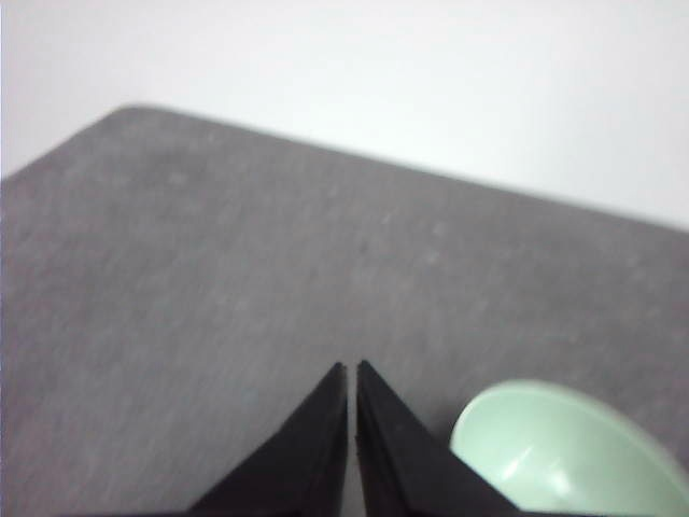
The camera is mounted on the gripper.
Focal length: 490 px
Query: The gripper needs to line up with the green bowl near (565, 452); what side-to-side move does that take? Round it.
Result: 13 cm right
Query: Is the green bowl near (565, 452) higher or lower than the gripper's aim point in the wrist camera, and by what distance? Round it.
Result: 15 cm down
Query: how far ahead along the gripper direction is the green bowl near (565, 452)
Round it.
Result: about 14 cm
